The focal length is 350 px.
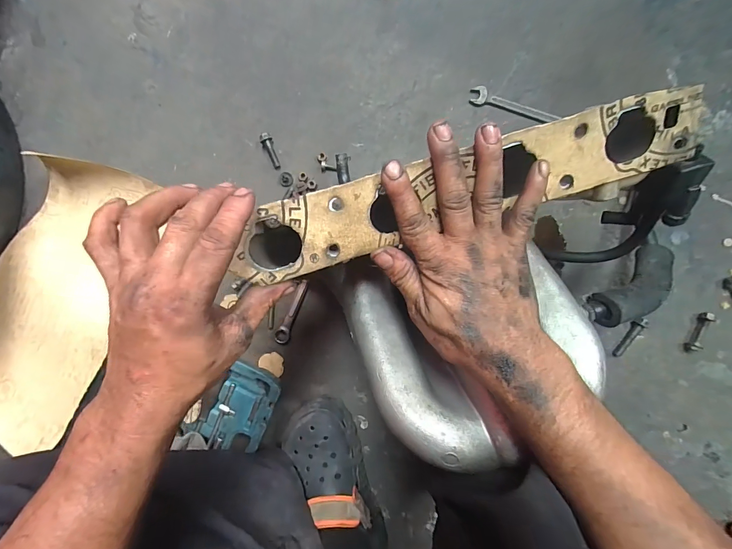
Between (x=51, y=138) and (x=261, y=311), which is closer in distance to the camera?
(x=261, y=311)

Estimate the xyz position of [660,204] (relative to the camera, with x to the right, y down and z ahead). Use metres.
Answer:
(0.262, -0.062, 0.317)

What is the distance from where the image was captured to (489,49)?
467mm

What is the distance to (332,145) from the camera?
49.1cm

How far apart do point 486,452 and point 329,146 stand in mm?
414

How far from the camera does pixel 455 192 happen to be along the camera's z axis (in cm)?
23.9

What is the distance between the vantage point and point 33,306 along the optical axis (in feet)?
1.739

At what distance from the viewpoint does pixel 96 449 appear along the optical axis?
19.7cm

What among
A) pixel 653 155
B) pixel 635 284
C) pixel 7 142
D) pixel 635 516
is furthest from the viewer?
pixel 7 142

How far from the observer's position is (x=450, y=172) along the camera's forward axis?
0.236 m

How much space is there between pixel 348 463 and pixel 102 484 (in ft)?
1.120

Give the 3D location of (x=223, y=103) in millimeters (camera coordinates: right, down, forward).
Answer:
(-208, -249, 493)

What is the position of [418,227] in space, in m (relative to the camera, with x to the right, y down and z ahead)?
(0.036, -0.033, 0.245)

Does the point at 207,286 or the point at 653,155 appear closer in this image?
the point at 207,286

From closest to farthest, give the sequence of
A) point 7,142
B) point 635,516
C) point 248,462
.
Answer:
point 635,516, point 248,462, point 7,142

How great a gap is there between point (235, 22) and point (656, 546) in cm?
68.6

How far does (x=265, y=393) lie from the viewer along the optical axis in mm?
511

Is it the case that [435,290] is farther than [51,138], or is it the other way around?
[51,138]

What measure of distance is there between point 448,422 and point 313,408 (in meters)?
0.248

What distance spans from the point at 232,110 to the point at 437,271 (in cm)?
41.8

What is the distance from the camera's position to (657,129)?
0.265 m

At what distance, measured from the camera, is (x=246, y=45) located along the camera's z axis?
0.484 metres

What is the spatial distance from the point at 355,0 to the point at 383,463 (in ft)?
2.214
